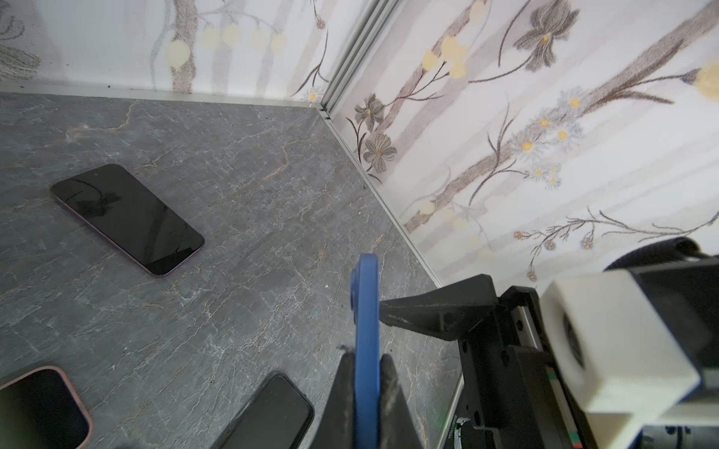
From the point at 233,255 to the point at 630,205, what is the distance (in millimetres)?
708

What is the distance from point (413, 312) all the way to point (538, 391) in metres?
0.07

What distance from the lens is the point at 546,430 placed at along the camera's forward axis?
0.365 ft

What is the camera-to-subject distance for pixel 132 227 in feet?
0.99

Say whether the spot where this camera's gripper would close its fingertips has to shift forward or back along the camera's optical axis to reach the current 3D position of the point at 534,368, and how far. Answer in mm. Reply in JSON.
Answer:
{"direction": "forward", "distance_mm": 33}

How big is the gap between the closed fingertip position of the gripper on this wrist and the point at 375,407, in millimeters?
27

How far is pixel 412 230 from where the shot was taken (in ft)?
2.44

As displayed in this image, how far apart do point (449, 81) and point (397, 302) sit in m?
0.57

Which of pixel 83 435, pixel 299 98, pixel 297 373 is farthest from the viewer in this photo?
pixel 299 98

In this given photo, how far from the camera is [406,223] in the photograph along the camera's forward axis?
747 millimetres

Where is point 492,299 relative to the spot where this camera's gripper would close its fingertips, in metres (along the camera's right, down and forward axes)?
(0.075, -0.008, 0.055)

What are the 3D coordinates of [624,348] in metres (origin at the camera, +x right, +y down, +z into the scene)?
(0.069, 0.032, 0.068)

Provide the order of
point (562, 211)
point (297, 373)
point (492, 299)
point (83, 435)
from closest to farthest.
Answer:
point (492, 299)
point (83, 435)
point (297, 373)
point (562, 211)

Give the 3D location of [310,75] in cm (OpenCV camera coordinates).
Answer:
(-14.9, -35.9, 65.4)

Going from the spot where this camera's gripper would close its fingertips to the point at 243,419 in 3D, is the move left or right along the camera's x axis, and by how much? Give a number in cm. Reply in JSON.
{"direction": "left", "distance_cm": 14.0}

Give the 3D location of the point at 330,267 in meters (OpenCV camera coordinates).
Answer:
(-0.068, 0.079, 0.462)

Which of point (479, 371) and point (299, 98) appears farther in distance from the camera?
point (299, 98)

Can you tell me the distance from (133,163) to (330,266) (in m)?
0.32

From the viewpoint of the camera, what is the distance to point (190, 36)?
16.33 inches

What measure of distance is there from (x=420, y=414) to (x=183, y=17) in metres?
0.72

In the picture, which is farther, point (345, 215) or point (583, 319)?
point (345, 215)

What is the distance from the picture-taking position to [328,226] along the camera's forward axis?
1.666ft

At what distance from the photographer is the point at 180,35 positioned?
40.5 centimetres

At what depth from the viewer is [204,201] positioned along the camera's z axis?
0.38 m

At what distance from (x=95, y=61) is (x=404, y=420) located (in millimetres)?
568

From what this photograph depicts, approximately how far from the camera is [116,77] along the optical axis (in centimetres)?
39.2
